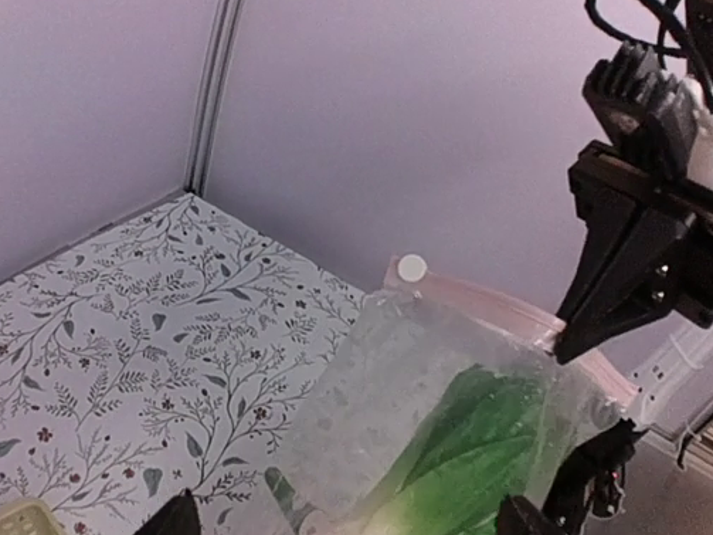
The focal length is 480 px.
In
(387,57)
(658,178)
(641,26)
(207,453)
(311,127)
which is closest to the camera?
(658,178)

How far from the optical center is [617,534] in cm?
51.6

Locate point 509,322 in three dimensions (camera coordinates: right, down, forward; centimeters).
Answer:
(6.8, 2.4, 20.7)

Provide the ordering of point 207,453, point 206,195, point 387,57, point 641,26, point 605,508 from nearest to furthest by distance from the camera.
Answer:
point 207,453
point 641,26
point 605,508
point 387,57
point 206,195

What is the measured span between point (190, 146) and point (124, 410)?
1.734 feet

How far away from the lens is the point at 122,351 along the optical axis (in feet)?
1.72

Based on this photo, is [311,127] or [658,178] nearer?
[658,178]

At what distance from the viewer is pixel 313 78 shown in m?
0.72

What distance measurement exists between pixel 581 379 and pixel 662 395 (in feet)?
1.14

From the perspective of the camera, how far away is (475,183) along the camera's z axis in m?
0.68

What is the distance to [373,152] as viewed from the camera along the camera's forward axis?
727 millimetres

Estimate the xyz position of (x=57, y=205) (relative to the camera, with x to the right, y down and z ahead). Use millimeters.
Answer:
(-423, -90, 592)

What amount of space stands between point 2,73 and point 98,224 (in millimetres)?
324

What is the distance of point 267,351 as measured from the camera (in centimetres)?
60.4

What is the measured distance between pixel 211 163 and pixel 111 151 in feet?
0.80

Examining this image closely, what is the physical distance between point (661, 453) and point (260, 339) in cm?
68.4

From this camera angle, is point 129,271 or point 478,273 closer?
point 129,271

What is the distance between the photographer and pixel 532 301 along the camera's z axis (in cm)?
71.5

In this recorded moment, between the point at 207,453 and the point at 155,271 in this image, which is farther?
the point at 155,271

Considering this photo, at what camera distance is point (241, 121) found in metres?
0.80

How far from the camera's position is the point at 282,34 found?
27.73 inches

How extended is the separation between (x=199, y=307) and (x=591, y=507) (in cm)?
60.0

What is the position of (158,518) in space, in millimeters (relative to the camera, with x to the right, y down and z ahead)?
(-37, 47, 77)
